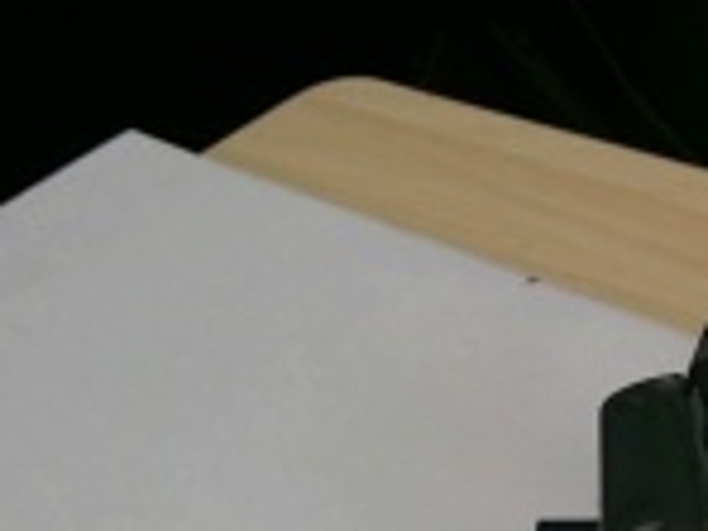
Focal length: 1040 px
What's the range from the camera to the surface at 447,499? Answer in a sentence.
The surface at 447,499 is at a depth of 24.2 cm.

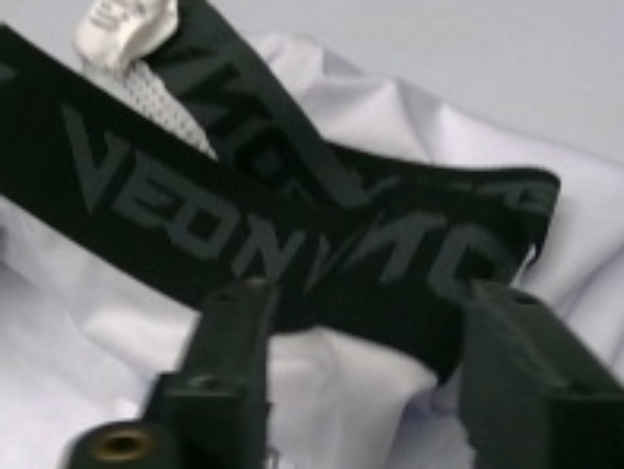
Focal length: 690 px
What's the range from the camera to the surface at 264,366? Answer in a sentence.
The surface at 264,366 is at a depth of 8.4 cm.

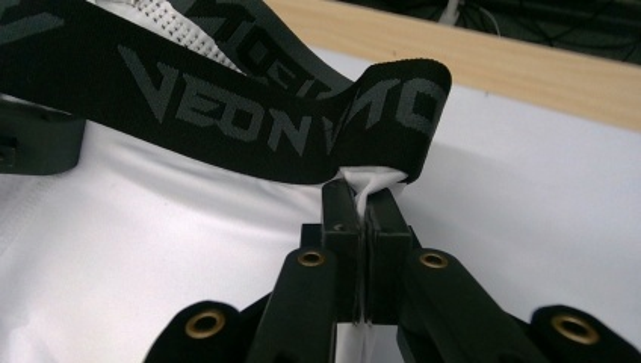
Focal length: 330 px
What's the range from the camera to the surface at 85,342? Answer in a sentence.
The surface at 85,342 is at a depth of 13.8 cm.

